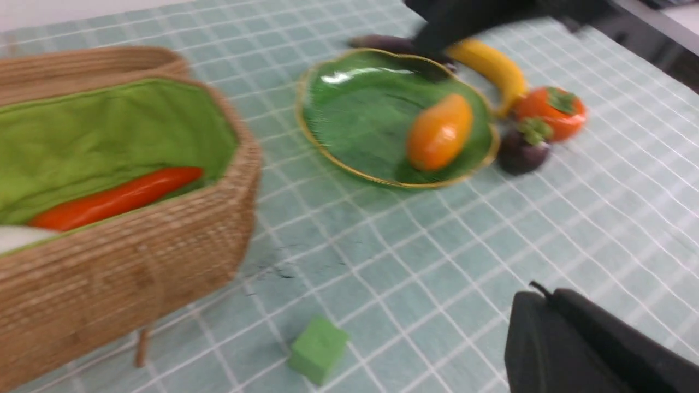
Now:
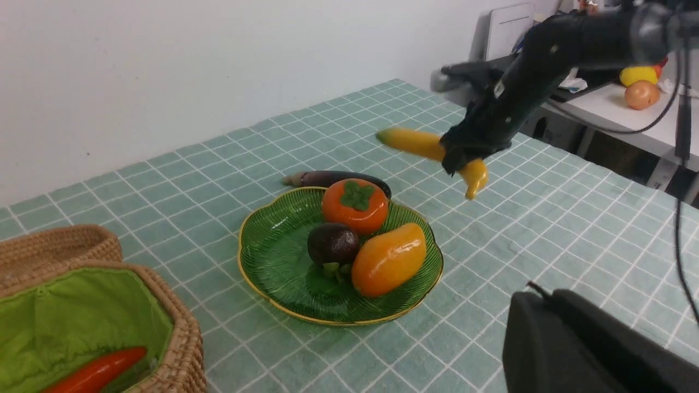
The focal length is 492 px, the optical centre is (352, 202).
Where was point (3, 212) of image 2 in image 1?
[75, 24]
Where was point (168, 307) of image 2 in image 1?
[234, 127]
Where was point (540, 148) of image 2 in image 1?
[621, 53]
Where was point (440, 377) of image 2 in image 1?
[470, 247]
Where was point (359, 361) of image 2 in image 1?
[395, 220]
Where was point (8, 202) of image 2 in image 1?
[80, 16]
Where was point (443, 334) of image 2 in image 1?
[479, 211]
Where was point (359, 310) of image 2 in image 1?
[403, 175]
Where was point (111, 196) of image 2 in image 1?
[178, 27]
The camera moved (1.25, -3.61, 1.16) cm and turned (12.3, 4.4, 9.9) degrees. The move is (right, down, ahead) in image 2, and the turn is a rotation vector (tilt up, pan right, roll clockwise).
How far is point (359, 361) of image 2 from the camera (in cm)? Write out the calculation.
Match in image 1: (395, 220)
Lens distortion: small
Without the rotation = (395, 220) rotated by (-12.3, -4.4, -9.9) degrees = (370, 323)
Disparity in y = 323 - 361 = -38 px
Pixels from centre = 323 - 202 = 121 px
Depth = (focal length × move down - pixels from centre × move ahead) / disparity = (492 × (-3.61) - 121 × 1.16) / (-38) = (-1776.12 - 140.36) / (-38) = -1916.48 / (-38) = 50.4 cm
